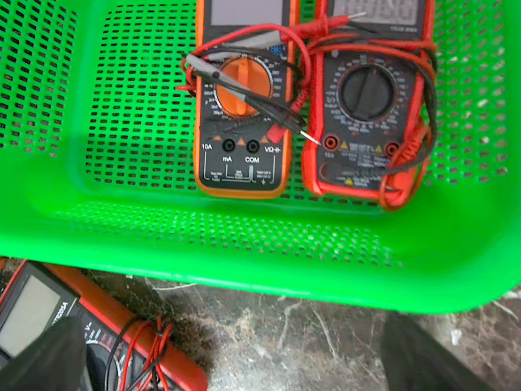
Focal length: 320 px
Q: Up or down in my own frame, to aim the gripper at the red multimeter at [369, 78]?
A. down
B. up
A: B
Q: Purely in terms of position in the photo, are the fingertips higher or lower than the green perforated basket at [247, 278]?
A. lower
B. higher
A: A
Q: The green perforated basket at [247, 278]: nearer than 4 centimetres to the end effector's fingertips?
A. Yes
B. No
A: B
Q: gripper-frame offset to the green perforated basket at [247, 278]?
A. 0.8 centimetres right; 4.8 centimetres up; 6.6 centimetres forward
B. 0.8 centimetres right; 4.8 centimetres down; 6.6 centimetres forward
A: B
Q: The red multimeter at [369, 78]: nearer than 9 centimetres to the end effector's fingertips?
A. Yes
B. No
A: B
